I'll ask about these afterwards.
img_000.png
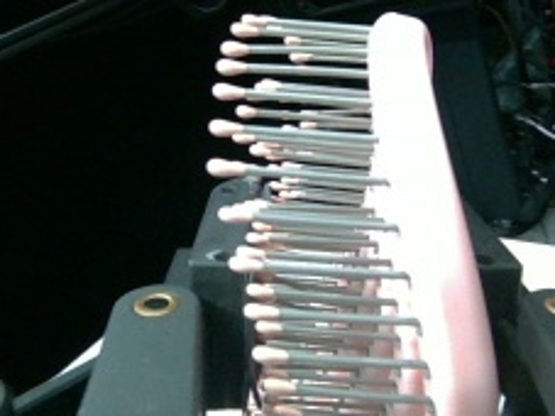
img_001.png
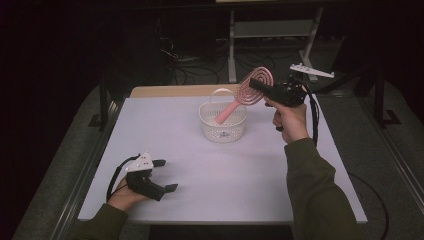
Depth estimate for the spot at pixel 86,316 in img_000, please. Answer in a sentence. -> The spot at pixel 86,316 in img_000 lies at roughly 112.6 centimeters from the camera.
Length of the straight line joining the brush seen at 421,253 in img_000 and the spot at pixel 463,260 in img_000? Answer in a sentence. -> As the crow flies, the brush seen at 421,253 in img_000 to the spot at pixel 463,260 in img_000 is 0.5 centimeters.
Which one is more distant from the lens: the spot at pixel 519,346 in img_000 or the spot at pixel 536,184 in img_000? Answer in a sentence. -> Measured from the camera, the farther of the spot at pixel 519,346 in img_000 and the spot at pixel 536,184 in img_000 is the spot at pixel 536,184 in img_000.
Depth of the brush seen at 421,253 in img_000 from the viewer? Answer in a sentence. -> The z-distance from the camera to the brush seen at 421,253 in img_000 is 6.7 centimeters.
